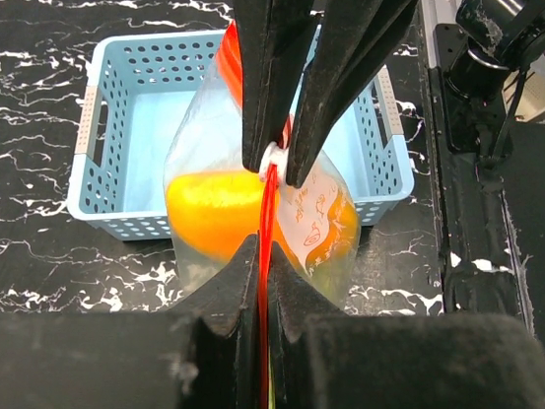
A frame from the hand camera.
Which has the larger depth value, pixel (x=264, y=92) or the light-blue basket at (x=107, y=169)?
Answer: The light-blue basket at (x=107, y=169), by depth.
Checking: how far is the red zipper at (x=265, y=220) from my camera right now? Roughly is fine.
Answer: Close to 136 millimeters.
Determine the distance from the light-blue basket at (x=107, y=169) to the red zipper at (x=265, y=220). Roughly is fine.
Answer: Around 298 millimeters, point to point.
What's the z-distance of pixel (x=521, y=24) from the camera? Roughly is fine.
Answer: Approximately 344 millimeters.
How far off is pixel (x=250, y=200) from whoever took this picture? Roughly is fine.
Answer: Close to 212 millimeters.
